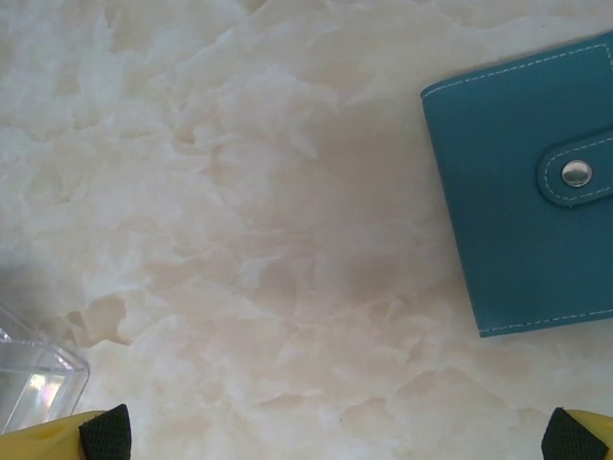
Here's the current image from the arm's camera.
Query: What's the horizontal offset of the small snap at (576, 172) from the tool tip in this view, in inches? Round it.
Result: It comes to 3 inches to the right.
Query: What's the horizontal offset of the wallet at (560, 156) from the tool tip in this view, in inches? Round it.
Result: It comes to 3 inches to the right.
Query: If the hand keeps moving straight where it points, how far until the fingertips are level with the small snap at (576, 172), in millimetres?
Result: 85 millimetres more.
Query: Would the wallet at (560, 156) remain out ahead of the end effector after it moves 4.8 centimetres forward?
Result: Yes
